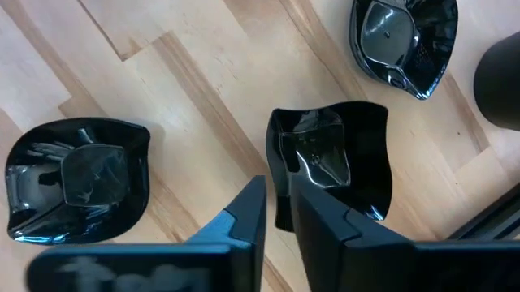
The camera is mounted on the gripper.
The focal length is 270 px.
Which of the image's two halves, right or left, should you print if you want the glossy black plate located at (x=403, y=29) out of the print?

Left.

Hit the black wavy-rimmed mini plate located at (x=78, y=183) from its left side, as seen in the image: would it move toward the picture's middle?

Yes.

